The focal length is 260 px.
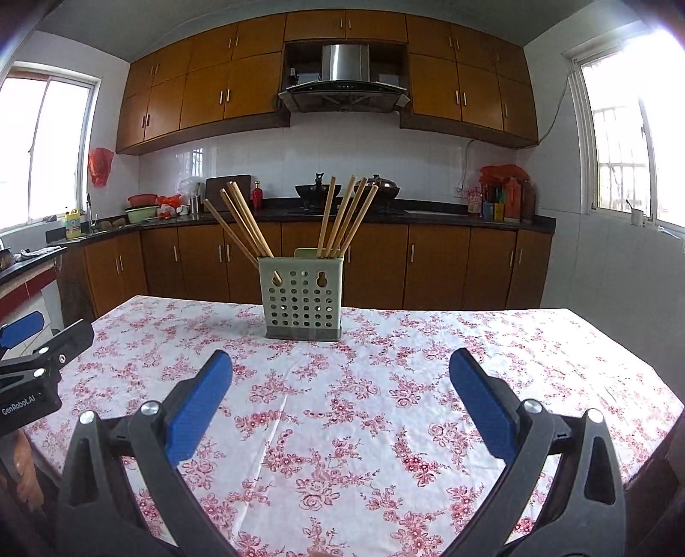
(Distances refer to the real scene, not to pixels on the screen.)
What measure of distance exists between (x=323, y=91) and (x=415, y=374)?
66.65 inches

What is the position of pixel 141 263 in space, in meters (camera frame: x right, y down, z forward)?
(-1.486, -0.121, 1.542)

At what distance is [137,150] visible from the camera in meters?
1.626

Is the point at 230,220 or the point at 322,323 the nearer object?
the point at 322,323

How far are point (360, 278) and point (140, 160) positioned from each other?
2.460 m

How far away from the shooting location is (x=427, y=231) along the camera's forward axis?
1481 mm

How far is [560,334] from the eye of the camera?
413 mm

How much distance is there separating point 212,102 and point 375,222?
147.5 cm

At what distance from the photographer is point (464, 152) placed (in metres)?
1.834

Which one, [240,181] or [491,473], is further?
[240,181]

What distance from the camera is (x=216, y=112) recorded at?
4.721 feet

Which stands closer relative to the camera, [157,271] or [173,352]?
[173,352]

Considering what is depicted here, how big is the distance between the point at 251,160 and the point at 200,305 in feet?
5.775

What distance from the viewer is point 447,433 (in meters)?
0.230

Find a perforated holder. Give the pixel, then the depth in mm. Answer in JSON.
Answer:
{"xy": [302, 295], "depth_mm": 401}

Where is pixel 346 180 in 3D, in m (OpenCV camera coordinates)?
(0.040, -0.766, 1.933)

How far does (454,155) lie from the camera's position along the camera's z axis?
1846mm

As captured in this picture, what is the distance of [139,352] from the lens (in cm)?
33.1
